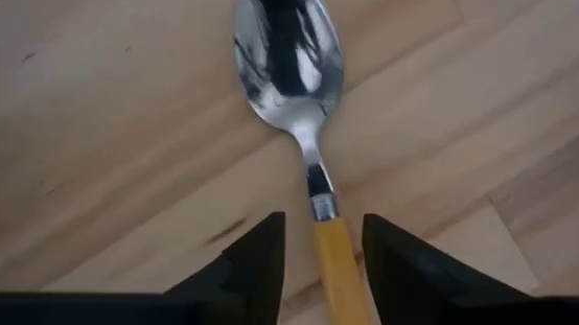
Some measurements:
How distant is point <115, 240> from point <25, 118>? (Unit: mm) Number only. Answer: 67
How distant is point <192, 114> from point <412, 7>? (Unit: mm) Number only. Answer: 103
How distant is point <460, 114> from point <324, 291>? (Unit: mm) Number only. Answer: 96
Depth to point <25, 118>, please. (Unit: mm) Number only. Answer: 152
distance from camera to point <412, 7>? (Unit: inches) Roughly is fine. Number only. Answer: 6
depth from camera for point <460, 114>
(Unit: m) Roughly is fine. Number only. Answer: 0.14
